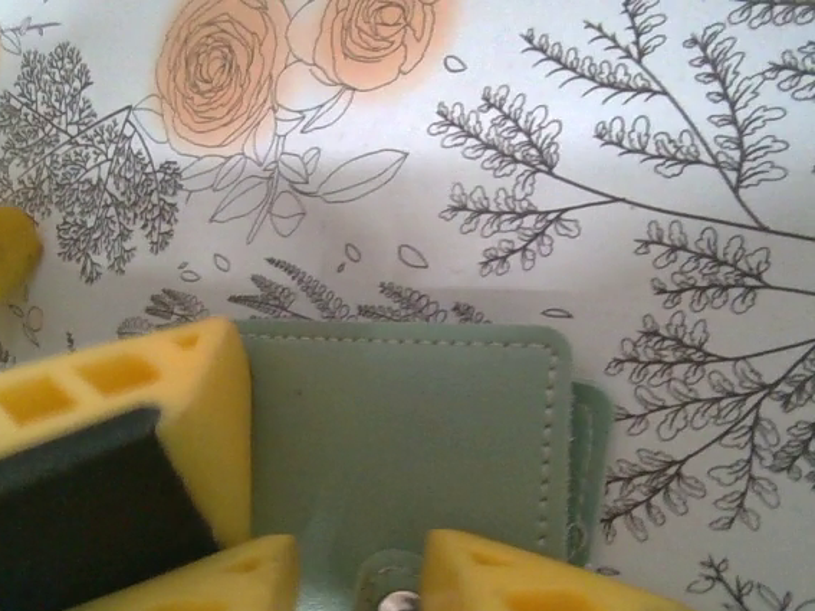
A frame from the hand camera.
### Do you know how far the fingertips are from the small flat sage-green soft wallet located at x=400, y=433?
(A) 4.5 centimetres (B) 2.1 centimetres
B

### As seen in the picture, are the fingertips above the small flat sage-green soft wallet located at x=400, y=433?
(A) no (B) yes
A

